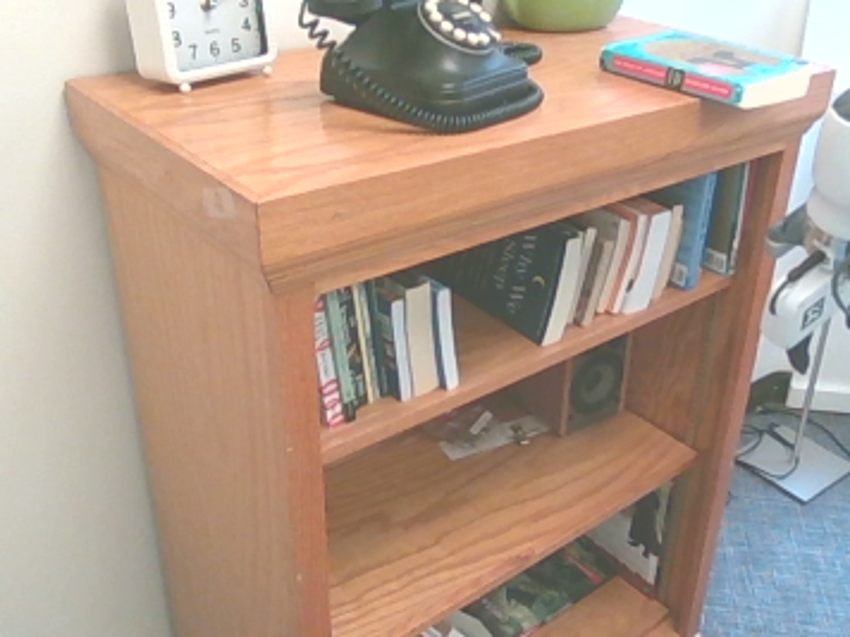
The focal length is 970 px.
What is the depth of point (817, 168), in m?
0.845
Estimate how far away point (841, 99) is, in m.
0.815
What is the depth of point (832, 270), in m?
0.921
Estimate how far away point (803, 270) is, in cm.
90.9
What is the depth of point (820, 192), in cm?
85.9
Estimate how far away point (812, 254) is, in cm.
91.4
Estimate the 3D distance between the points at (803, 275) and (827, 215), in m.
0.068
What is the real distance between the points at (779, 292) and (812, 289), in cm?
3.5
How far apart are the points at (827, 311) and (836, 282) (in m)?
0.034
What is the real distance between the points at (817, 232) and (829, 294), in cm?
8.1
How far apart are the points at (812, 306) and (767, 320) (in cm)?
4.5
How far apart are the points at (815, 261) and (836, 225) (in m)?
0.049
